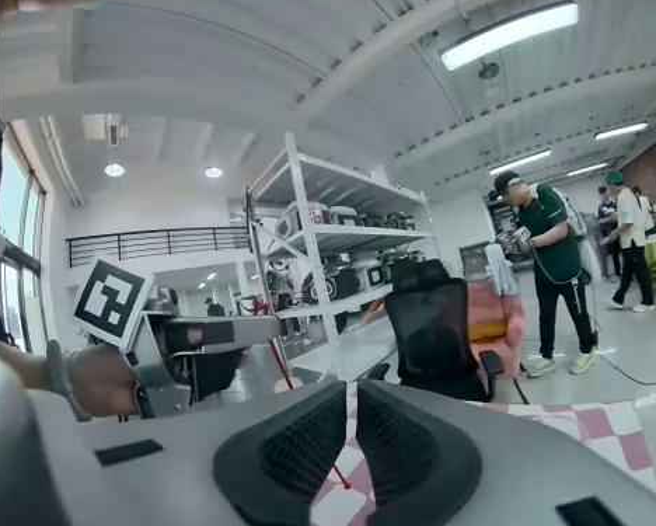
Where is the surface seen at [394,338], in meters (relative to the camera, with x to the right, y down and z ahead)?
(0.484, 0.557, 1.440)

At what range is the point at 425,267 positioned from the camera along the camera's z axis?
1.243 meters

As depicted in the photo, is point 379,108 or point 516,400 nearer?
point 516,400

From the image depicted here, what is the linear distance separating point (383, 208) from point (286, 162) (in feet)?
4.889

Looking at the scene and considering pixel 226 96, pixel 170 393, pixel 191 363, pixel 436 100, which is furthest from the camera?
pixel 436 100

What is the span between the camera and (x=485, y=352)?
31.45 inches

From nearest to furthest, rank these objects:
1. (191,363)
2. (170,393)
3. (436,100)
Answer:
(170,393)
(191,363)
(436,100)

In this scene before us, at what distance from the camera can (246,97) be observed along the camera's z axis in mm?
1636

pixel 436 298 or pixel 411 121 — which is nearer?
pixel 436 298

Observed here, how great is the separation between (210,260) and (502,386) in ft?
25.188

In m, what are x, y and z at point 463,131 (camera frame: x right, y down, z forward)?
(1.937, -1.998, 2.488)

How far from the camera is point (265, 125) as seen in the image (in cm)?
191.5

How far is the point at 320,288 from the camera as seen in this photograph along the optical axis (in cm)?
104.8

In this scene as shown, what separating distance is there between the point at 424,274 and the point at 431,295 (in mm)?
148

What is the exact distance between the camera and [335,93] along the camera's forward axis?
1.668m

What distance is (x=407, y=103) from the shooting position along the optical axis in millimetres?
2061

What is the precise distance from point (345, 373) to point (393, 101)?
2.707 m

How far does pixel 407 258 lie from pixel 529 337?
70.62 inches

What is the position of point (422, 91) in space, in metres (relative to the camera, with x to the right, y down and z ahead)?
(0.996, -1.938, 1.869)

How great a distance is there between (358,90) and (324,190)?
49.28 inches

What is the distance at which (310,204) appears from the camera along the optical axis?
51.29 inches

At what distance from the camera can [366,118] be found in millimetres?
2297
